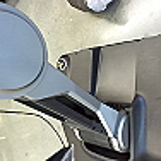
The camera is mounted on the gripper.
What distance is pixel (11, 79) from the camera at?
Somewhere near 21.5 centimeters.
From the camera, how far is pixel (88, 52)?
Depth: 65.9 centimeters.
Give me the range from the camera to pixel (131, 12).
The depth is 78.1 centimeters.
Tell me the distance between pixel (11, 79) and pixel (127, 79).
Just about 41.9 centimeters.
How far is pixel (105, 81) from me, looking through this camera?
Estimated at 62.1 centimeters.
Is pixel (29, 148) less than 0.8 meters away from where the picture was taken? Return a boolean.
False
